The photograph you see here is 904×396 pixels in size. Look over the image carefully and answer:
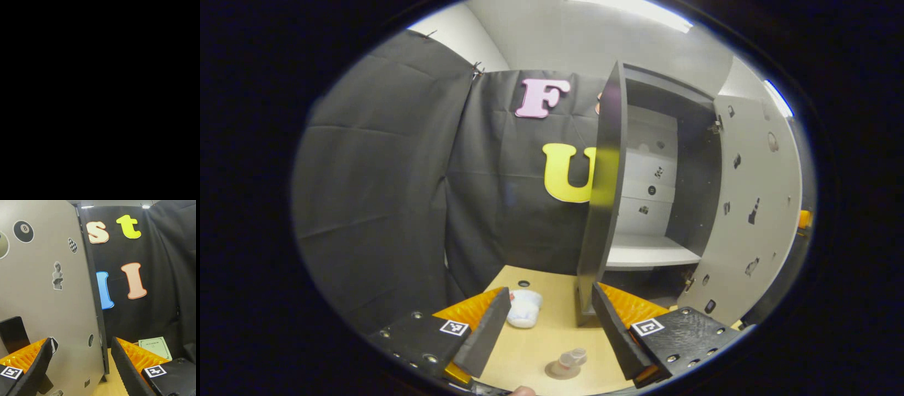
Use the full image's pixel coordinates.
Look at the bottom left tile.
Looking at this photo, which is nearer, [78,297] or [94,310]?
[78,297]

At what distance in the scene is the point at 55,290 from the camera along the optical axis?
0.763ft

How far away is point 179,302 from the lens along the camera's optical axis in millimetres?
823

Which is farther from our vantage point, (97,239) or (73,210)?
(97,239)

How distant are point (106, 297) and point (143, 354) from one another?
2.703 feet

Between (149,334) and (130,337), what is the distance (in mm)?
184

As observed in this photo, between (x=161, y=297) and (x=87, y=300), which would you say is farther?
(x=161, y=297)

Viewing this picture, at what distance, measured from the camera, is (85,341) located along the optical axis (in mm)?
337

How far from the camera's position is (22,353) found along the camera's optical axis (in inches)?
3.87

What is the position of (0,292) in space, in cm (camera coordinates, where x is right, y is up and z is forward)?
(-12.3, 0.5, 12.5)

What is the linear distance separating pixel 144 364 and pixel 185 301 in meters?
0.914

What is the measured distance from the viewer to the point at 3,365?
0.063 meters

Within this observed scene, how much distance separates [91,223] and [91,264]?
738 mm

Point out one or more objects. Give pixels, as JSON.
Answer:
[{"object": "open door", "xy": [24, 299]}]

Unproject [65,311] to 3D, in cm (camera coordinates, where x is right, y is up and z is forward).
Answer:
(-6.8, -3.4, 26.1)

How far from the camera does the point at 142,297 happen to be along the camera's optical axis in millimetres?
977

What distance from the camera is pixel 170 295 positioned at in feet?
2.963

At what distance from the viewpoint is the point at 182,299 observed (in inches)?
31.22
